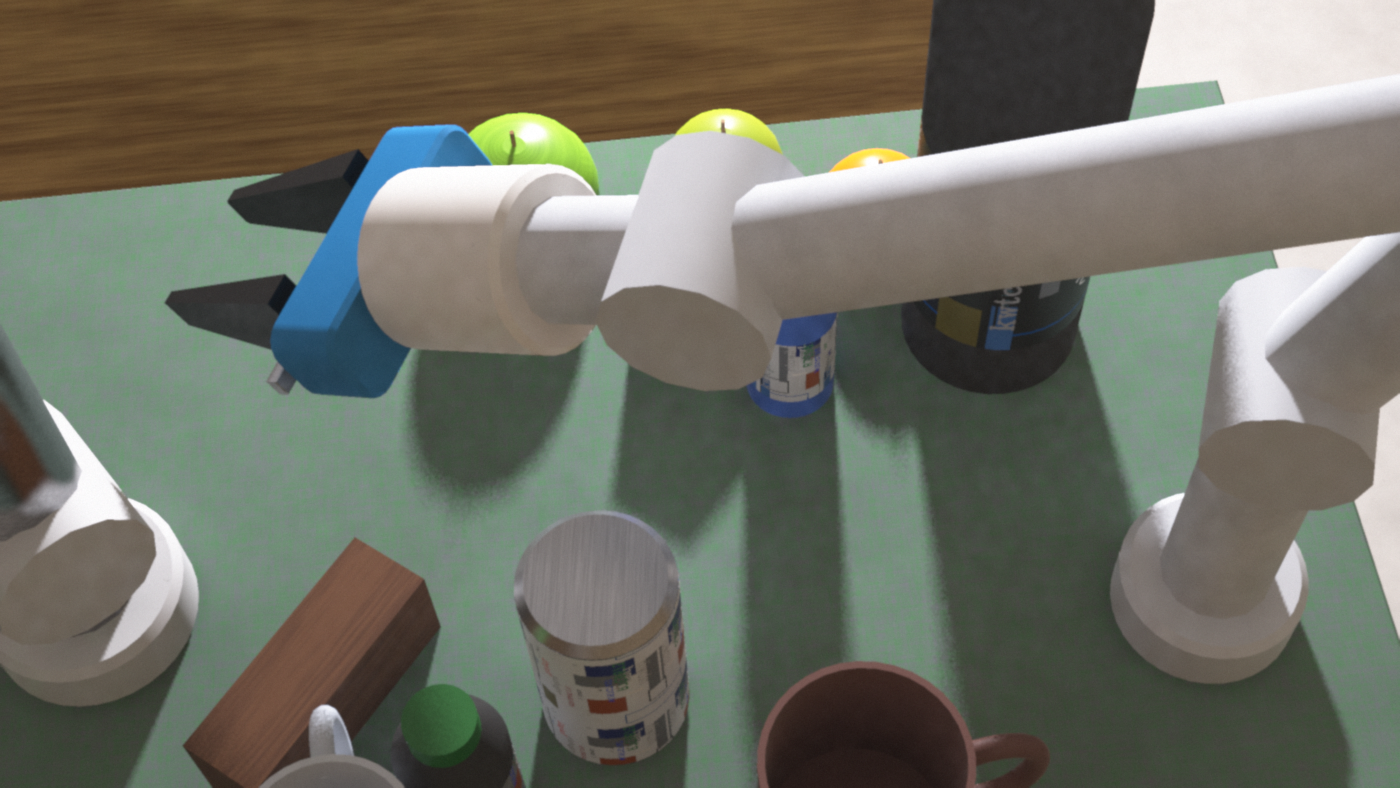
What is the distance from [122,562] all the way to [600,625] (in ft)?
0.704

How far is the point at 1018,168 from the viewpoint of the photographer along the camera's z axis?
61.1 centimetres

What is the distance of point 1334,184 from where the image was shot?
571mm

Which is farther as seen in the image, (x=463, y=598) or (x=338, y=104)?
(x=338, y=104)

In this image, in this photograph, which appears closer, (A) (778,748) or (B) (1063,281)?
(A) (778,748)

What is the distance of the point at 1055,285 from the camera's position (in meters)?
0.862

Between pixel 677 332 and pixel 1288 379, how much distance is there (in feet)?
0.724

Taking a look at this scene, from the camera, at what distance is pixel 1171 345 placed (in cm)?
94.6

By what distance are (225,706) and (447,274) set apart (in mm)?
231

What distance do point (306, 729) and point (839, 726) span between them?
22.6 cm

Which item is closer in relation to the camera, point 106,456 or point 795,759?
point 795,759

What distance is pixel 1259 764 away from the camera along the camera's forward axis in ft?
2.722

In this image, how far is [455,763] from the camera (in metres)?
0.746

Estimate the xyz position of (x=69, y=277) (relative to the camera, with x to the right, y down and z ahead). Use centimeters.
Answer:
(-32.9, -6.1, 99.0)

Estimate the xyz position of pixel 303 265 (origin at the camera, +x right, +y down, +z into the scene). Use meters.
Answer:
(-0.207, -0.067, 0.990)

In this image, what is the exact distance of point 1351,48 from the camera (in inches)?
82.27

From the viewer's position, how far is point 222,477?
92.3 centimetres
